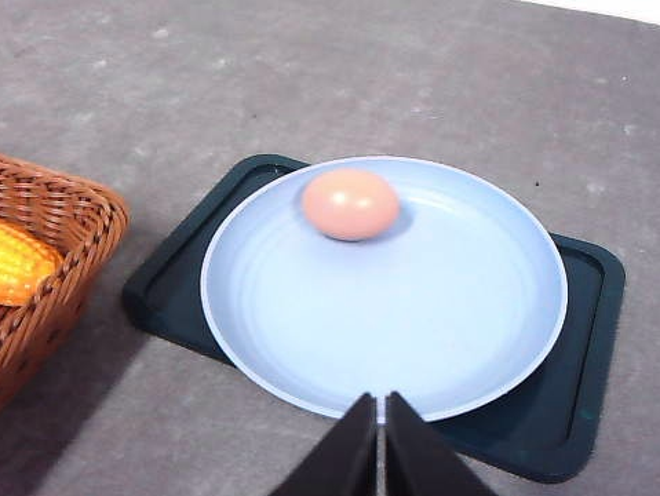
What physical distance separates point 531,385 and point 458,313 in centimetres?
5.5

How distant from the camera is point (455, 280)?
0.361m

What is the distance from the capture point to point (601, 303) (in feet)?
1.144

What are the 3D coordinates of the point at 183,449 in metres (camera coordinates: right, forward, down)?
(-0.070, 0.305, 0.097)

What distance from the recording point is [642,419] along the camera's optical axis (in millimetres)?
305

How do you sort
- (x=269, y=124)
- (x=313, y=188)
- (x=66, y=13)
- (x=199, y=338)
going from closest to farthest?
1. (x=199, y=338)
2. (x=313, y=188)
3. (x=269, y=124)
4. (x=66, y=13)

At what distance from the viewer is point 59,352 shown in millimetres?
348

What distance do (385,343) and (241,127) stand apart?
0.774 feet

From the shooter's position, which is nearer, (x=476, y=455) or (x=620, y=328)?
(x=476, y=455)

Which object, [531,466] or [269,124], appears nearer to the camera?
[531,466]

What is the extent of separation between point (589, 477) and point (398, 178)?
0.211 metres

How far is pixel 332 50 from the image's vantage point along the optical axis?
0.575 m

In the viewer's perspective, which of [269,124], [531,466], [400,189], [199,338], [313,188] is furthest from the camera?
[269,124]

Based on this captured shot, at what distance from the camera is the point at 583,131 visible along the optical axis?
47.8 centimetres

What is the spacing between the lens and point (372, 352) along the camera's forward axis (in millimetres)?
330

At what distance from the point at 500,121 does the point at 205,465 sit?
34.0 cm

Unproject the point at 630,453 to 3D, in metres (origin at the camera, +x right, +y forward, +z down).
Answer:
(0.146, 0.293, 0.100)

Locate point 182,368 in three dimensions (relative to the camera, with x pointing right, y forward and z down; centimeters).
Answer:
(-7.8, 33.8, 6.4)

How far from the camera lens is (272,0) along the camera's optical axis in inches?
25.45

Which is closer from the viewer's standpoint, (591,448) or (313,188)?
(591,448)

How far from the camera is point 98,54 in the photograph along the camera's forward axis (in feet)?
1.884

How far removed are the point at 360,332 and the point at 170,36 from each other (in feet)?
1.274

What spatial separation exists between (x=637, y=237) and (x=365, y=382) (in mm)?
212
